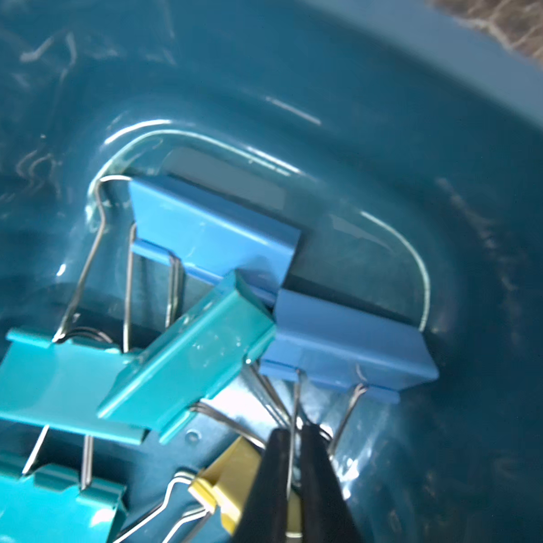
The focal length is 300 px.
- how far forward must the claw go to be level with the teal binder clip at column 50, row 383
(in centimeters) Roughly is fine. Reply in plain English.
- About 1 centimeter.
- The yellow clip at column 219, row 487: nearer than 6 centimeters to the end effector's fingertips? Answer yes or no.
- yes
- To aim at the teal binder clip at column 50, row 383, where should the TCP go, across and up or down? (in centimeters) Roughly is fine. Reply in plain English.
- 8 centimeters left and 1 centimeter up to line up with the teal binder clip at column 50, row 383.
